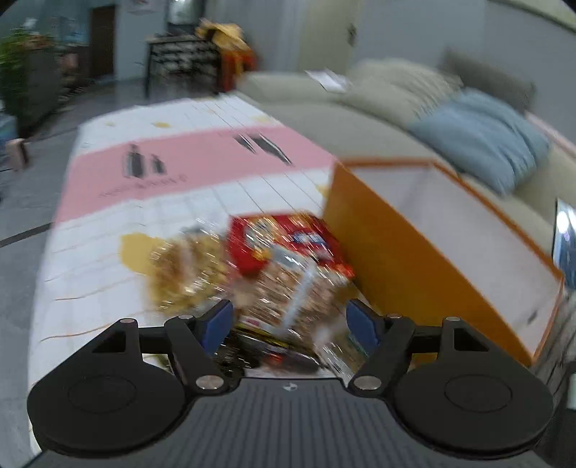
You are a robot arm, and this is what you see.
depth from camera for the blue cushion
(Unit: cm) Digits only. Don't guess: give "skip" if it isn't shown. Answer: 62.7
Point to a grey sofa, then give the depth in cm. Don't guess: give "skip" if it isn't shown. Answer: (x=360, y=104), 94.8cm
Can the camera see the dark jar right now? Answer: Nope.
